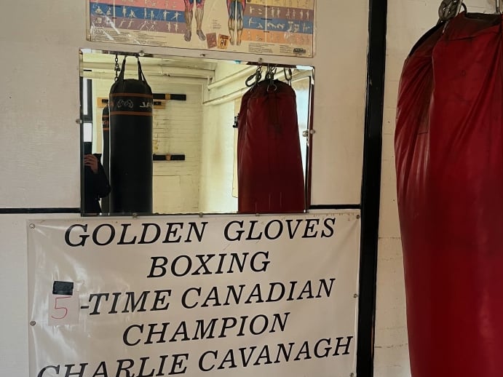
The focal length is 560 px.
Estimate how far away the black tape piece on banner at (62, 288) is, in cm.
174.2
